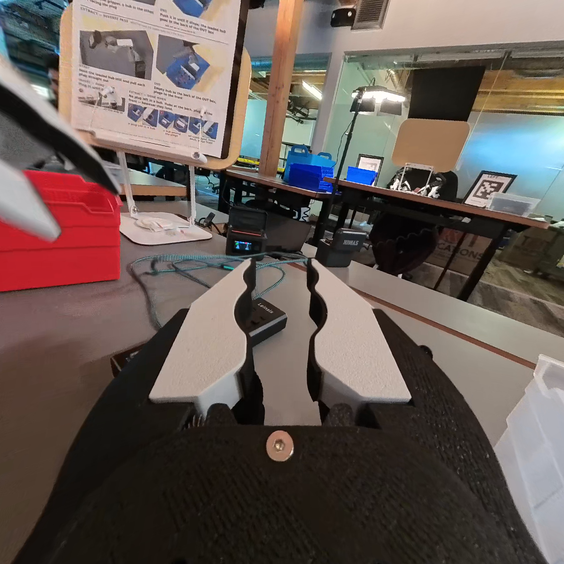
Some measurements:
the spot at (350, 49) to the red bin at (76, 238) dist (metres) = 4.4
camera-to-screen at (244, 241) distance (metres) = 0.4
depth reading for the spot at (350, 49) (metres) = 3.2
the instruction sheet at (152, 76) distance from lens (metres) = 0.4
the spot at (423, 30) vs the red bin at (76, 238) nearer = red bin at (76, 238)
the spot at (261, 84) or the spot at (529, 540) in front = spot at (529, 540)
